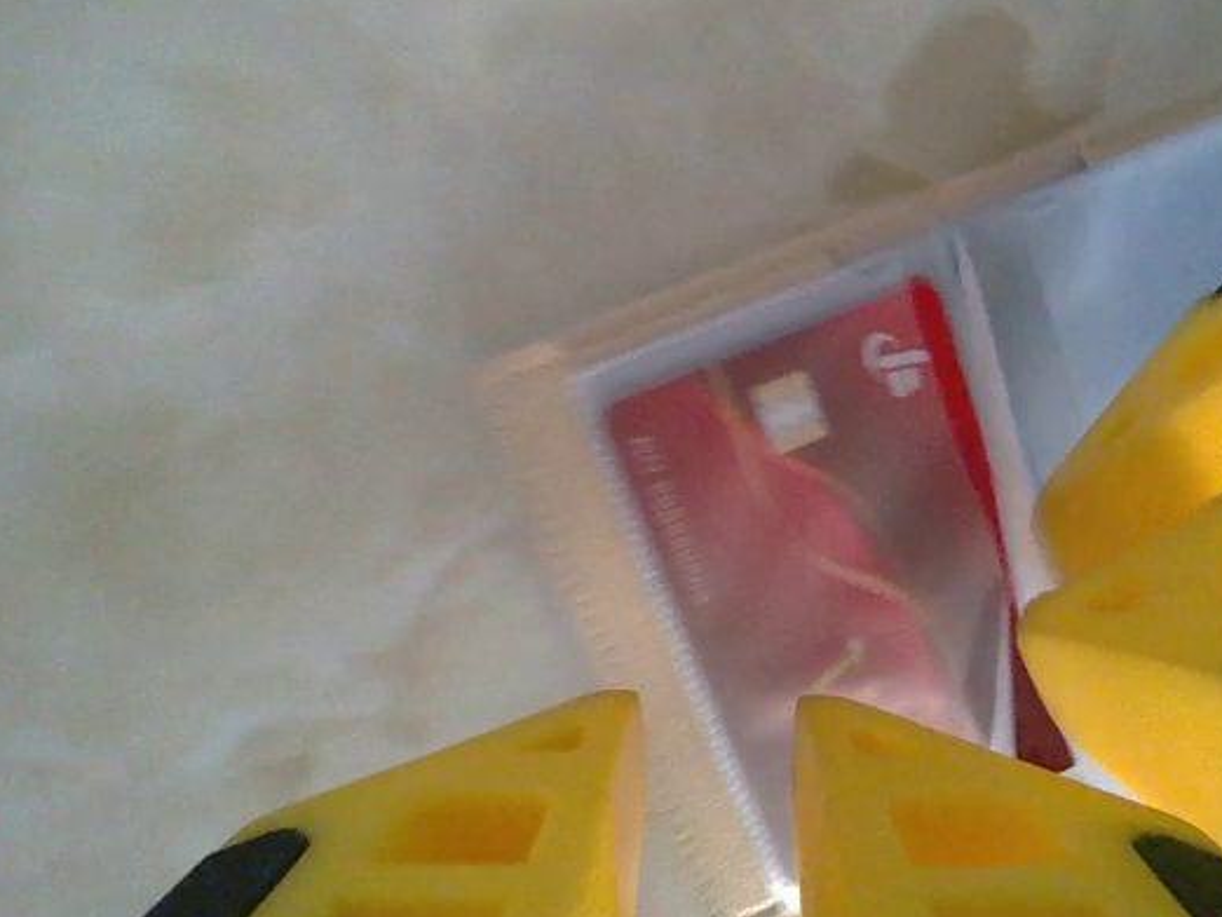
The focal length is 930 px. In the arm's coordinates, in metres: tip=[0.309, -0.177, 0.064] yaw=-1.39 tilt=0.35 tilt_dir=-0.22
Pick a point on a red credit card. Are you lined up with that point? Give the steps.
Red credit card: at (808, 472)
Where the gripper would land: (669, 572)
Offset right in the picture ≈ 0.021 m
Offset up in the picture ≈ 0.016 m
Picture right, in the arm's axes = (cos(yaw), sin(yaw)) = (cos(-1.39), sin(-1.39)) = (0.180, -0.984)
Picture up, in the arm's axes = (-sin(yaw), cos(yaw)) = (0.984, 0.180)
Move = offset right × picture right + offset up × picture up = 0.021 × (0.180, -0.984) + 0.016 × (0.984, 0.180) = (0.020, -0.018) m
New position = tip + move = (0.309, -0.177) + (0.020, -0.018) = (0.329, -0.195) m
Length of the move = √(0.020² + (-0.018)²) = 0.027 m
Lined up (within 0.02 m)? 0.027 ≥ 0.02, so no
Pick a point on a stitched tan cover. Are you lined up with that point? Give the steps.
Stitched tan cover: at (542, 425)
Where the gripper would land: (669, 572)
Offset right in the picture ≈ -0.019 m
Offset up in the picture ≈ 0.024 m
Picture right, in the arm's axes = (cos(yaw), sin(yaw)) = (cos(-1.39), sin(-1.39)) = (0.180, -0.984)
Picture up, in the arm's axes = (-sin(yaw), cos(yaw)) = (0.984, 0.180)
Move = offset right × picture right + offset up × picture up = -0.019 × (0.180, -0.984) + 0.024 × (0.984, 0.180) = (0.020, 0.023) m
New position = tip + move = (0.309, -0.177) + (0.020, 0.023) = (0.329, -0.154) m
Length of the move = √(0.020² + 0.023²) = 0.030 m
Lined up (within 0.02 m)? 0.030 ≥ 0.02, so no
